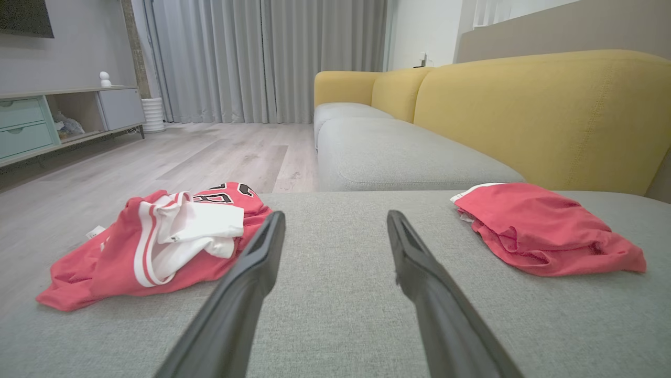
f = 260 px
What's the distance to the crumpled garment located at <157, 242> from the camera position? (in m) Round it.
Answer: 0.24
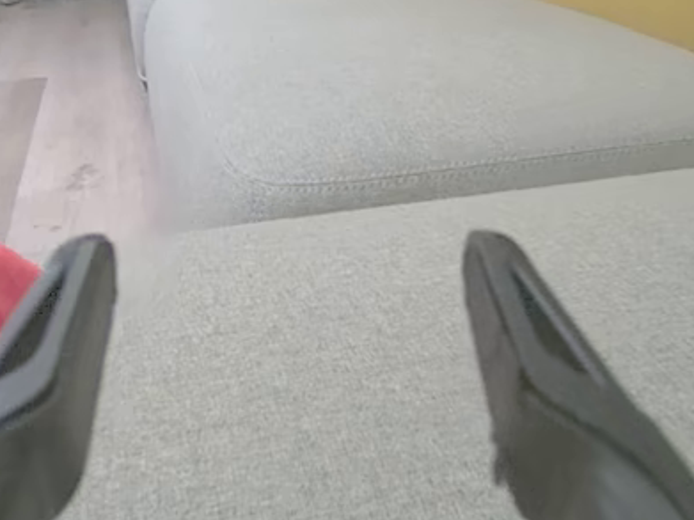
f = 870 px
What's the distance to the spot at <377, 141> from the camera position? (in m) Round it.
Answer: 0.70
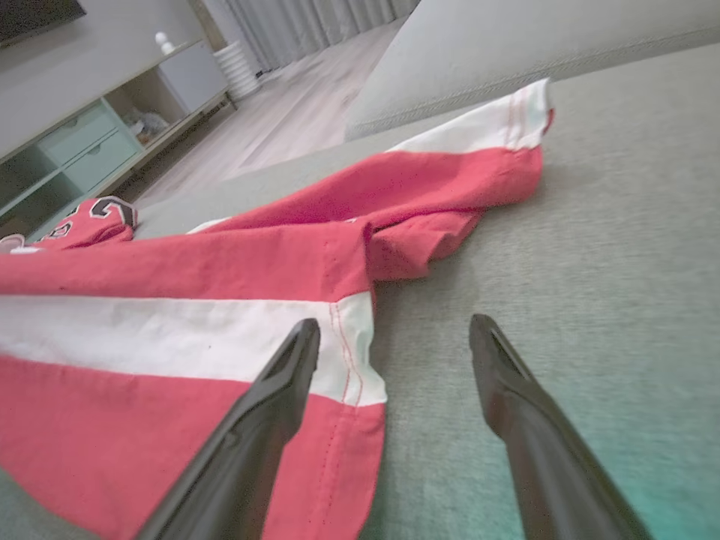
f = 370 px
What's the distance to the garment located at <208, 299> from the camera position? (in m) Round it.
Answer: 0.17
